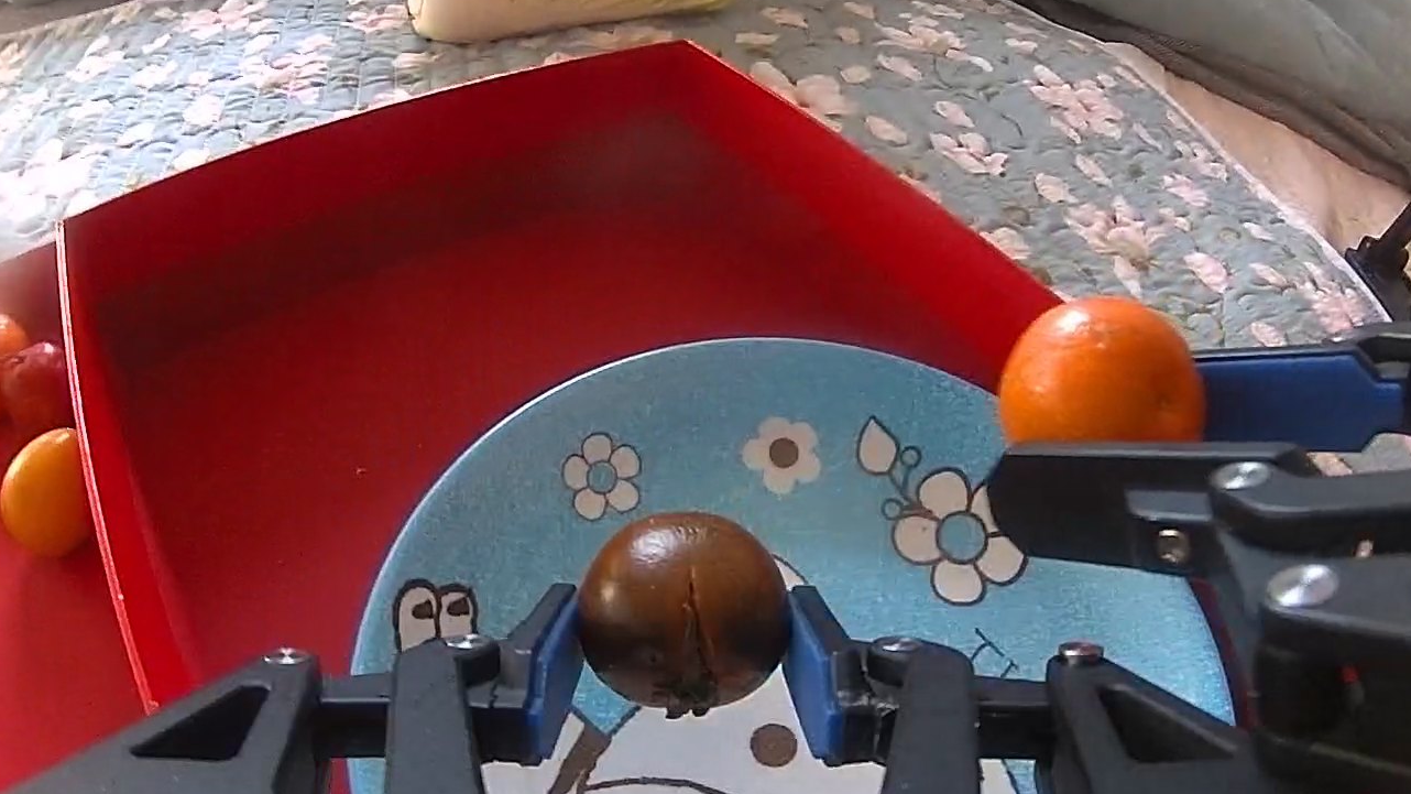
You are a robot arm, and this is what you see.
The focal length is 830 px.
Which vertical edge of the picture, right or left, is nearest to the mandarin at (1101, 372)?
right

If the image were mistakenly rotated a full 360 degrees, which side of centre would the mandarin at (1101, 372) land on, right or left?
right

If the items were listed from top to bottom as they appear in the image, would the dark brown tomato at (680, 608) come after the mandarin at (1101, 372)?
yes

